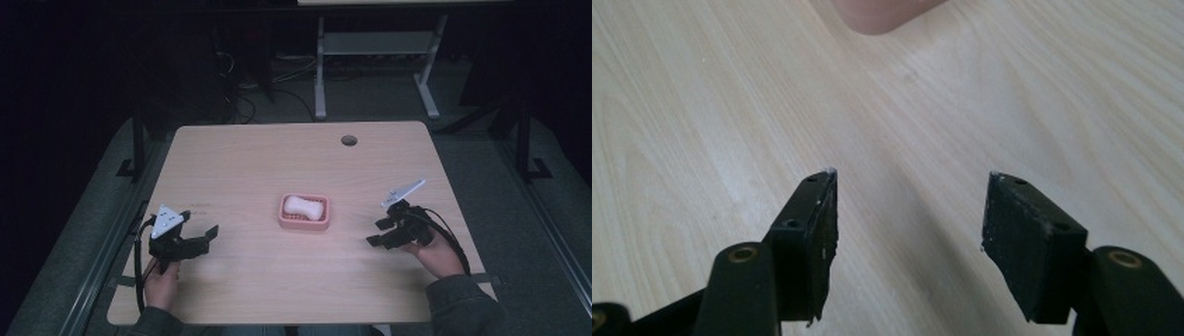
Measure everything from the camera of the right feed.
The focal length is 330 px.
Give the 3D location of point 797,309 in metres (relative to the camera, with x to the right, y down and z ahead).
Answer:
(-0.021, 0.032, 0.074)

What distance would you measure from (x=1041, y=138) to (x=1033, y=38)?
55mm

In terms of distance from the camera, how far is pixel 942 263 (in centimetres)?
14.3

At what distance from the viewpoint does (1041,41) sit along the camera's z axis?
0.558ft

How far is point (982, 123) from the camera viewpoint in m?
0.160

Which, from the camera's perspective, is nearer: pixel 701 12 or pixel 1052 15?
pixel 1052 15

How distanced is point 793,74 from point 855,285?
11.5cm

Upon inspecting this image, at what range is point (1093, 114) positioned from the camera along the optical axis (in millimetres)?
156

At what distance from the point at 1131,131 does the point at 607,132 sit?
27.1cm

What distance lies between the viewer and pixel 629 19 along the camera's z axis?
0.670 ft

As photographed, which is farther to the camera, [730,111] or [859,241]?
[730,111]

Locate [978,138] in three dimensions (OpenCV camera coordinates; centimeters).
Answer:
(4.3, -1.4, 15.8)

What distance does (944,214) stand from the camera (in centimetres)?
14.9

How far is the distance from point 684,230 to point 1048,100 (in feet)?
0.619

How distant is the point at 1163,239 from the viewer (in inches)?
5.43

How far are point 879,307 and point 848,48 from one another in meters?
0.133

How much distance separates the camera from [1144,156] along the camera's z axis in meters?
0.148

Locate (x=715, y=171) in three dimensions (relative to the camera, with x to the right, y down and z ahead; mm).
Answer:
(-89, 2, 167)

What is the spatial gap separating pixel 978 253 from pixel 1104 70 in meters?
0.109

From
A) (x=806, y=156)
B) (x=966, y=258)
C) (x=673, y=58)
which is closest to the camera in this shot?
(x=966, y=258)

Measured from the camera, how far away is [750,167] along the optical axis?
166 mm

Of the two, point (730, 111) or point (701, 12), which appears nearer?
point (730, 111)

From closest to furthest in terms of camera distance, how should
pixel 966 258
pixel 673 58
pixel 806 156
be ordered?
pixel 966 258
pixel 806 156
pixel 673 58
